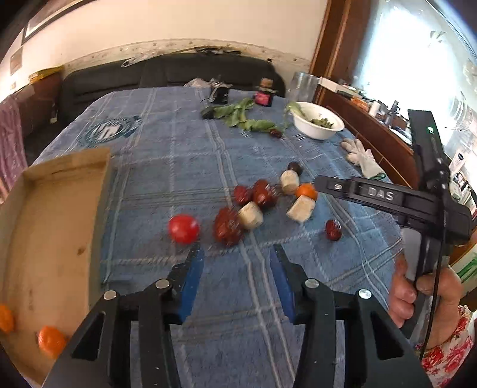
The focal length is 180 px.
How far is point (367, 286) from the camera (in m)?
0.169
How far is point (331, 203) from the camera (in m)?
0.263
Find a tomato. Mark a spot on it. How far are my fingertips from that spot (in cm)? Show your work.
Where the fingertips would meet: pixel (236, 248), depth ≈ 13.1 cm
Tomato: pixel (183, 228), depth ≈ 16.6 cm
Ahead = object depth - fingertip depth = 16.6 - 13.1 = 3.5 cm
Right of the fingertips ≈ -5.0 cm
Down from the fingertips ≈ -0.9 cm
Total distance = √(ahead² + right² + down²) = √(3.5² + (-5.0)² + (-0.9)²) = 6.2 cm
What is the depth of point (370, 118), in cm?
61.8
